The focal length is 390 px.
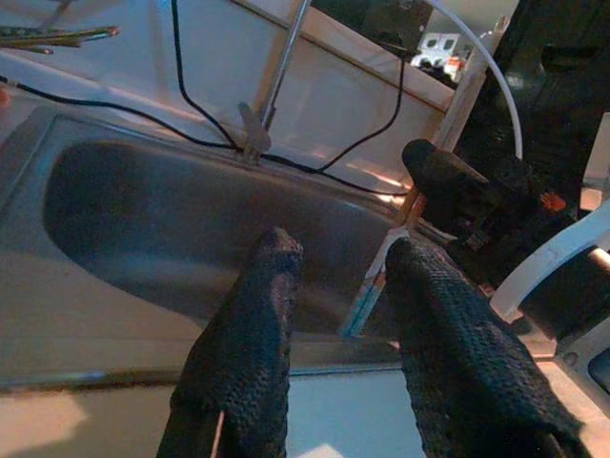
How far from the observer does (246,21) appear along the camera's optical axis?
0.520 m

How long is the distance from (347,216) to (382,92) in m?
0.237

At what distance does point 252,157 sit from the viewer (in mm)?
554

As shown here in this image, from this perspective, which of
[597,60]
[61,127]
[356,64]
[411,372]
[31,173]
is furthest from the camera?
[356,64]

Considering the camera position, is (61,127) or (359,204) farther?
(359,204)

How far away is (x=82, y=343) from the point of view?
0.146 metres

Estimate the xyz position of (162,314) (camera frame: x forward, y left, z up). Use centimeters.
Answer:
(17.8, 6.8, -3.9)

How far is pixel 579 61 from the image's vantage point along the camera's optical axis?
48.7 cm

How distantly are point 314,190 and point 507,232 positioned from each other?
0.429 meters

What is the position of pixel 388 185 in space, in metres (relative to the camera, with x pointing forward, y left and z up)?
(0.749, -0.158, 0.089)

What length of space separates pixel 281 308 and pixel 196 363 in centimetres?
1.7

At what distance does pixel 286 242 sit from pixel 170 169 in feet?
1.420

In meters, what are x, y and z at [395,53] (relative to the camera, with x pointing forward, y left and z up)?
(0.622, -0.143, 0.292)

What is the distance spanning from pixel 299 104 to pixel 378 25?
0.185 m

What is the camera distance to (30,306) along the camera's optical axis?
0.502ft

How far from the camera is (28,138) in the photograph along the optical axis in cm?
33.3

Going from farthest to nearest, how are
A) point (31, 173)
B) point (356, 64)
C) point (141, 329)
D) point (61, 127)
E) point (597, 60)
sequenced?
1. point (356, 64)
2. point (597, 60)
3. point (61, 127)
4. point (31, 173)
5. point (141, 329)

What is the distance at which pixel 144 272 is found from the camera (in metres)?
0.493

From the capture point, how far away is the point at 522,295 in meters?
0.148

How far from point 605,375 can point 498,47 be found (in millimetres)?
585

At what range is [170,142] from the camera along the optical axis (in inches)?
19.39

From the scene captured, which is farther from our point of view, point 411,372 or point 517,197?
point 517,197

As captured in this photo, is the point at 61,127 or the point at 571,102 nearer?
the point at 61,127
